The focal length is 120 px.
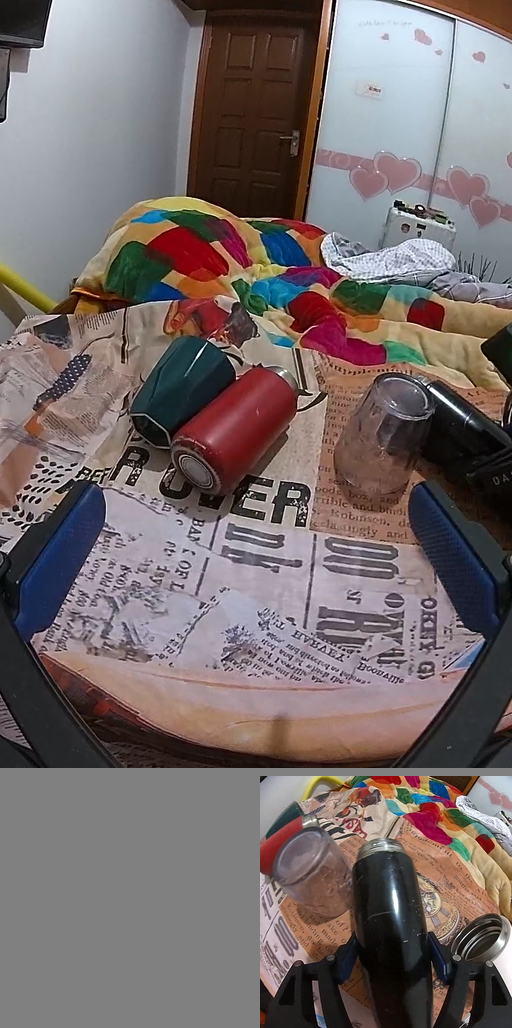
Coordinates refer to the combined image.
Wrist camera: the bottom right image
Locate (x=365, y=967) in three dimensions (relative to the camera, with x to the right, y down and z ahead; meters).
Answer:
(-0.017, 0.053, 0.085)

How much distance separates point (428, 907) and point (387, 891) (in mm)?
79

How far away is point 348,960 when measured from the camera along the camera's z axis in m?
0.080

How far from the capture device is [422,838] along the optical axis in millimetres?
276

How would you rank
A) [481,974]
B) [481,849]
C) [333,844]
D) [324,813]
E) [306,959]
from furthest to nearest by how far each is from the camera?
[324,813] > [481,849] > [306,959] > [333,844] > [481,974]

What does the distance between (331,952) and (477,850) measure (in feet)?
1.593

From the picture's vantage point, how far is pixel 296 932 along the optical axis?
123 millimetres

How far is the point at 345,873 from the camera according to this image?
102mm

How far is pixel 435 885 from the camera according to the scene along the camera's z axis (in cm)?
26.3

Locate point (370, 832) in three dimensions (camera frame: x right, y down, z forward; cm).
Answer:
(-4.3, -18.1, 27.3)

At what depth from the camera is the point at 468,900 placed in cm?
25.5

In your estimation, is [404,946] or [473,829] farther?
[473,829]

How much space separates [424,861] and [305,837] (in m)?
0.249

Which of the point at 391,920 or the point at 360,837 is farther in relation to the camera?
the point at 360,837

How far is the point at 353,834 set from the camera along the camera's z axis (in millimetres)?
168

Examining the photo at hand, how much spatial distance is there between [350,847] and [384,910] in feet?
0.412

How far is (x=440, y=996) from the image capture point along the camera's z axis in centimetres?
11.5
